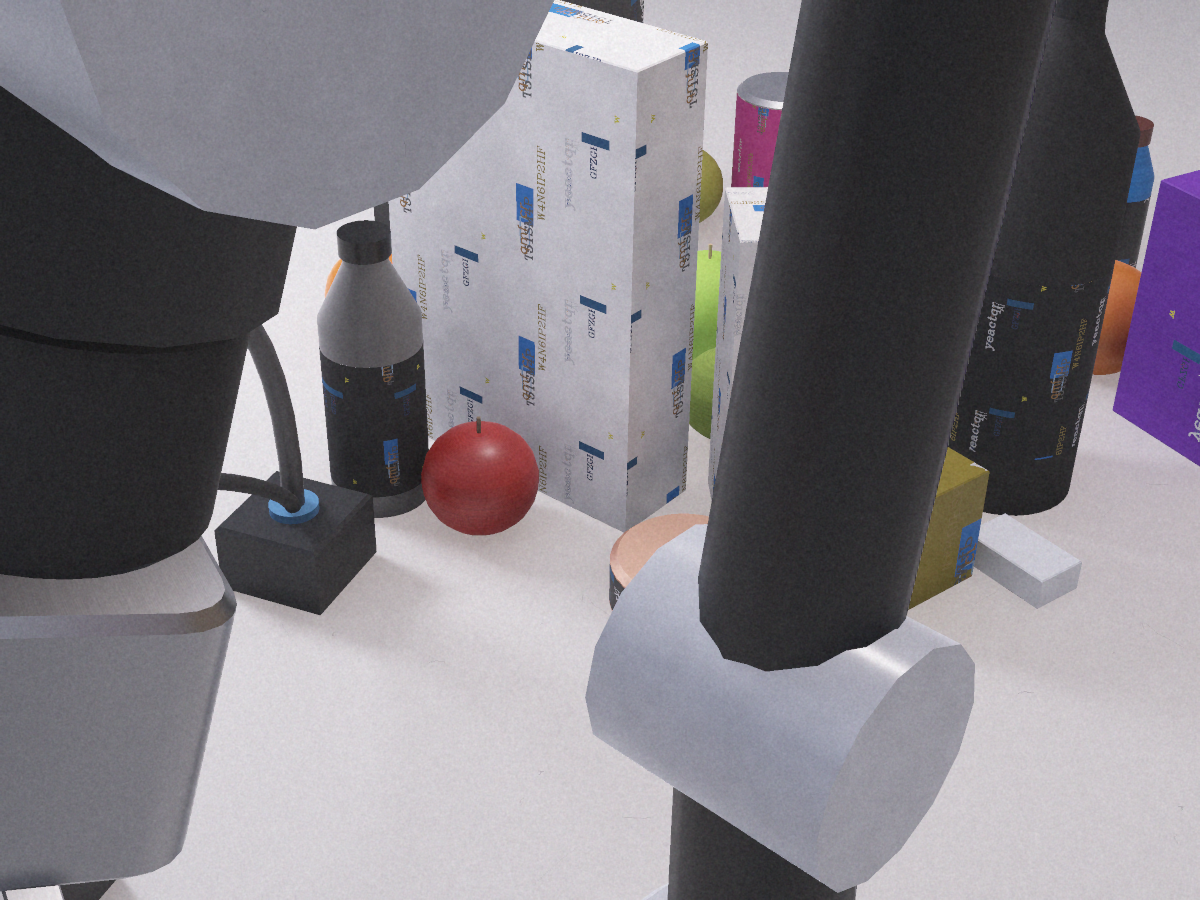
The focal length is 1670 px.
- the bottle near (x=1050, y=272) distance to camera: 0.92 meters
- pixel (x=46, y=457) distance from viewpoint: 0.27 meters
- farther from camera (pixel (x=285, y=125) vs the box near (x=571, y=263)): the box near (x=571, y=263)
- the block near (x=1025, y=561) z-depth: 0.94 meters
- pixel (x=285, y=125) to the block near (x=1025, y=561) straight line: 0.76 meters
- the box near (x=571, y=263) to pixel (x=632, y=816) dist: 0.31 meters
